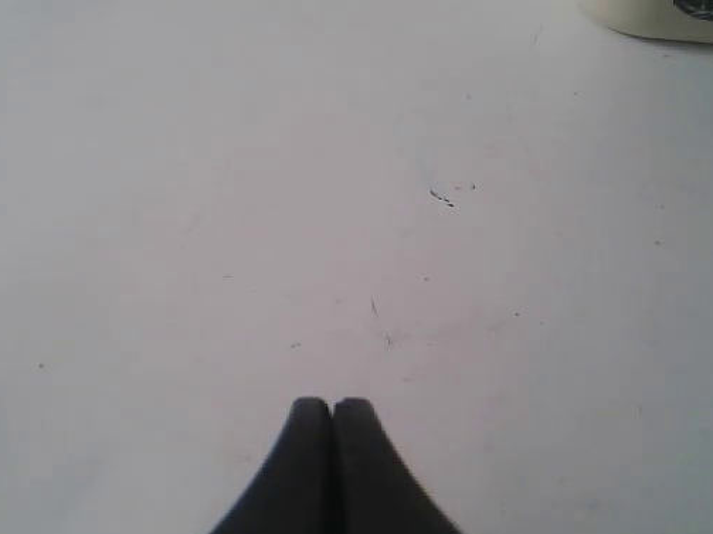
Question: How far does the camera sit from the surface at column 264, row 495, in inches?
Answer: 3.3 in or so.

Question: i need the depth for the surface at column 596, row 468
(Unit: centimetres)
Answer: The depth is 23.0 cm.

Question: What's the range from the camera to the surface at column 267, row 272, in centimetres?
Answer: It's about 28.5 cm away.

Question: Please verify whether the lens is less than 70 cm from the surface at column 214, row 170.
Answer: yes

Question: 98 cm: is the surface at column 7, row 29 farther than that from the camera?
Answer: no

